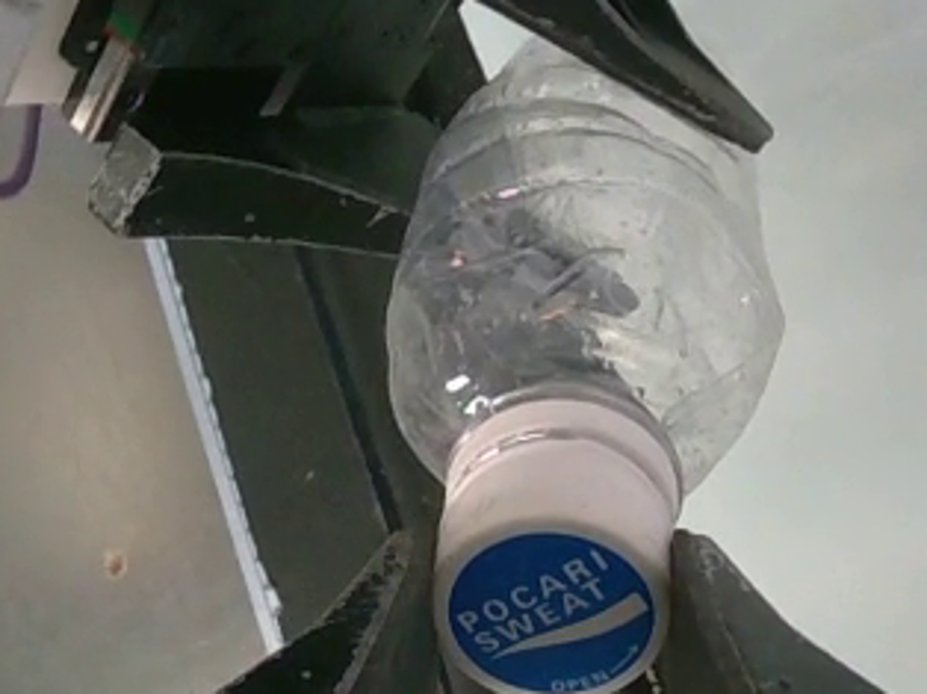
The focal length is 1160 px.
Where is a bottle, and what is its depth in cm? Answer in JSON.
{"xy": [583, 308], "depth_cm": 18.5}
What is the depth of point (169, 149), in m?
0.209
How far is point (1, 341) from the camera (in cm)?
50.9
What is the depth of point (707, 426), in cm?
19.0
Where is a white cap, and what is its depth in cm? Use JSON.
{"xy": [562, 485], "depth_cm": 13.7}
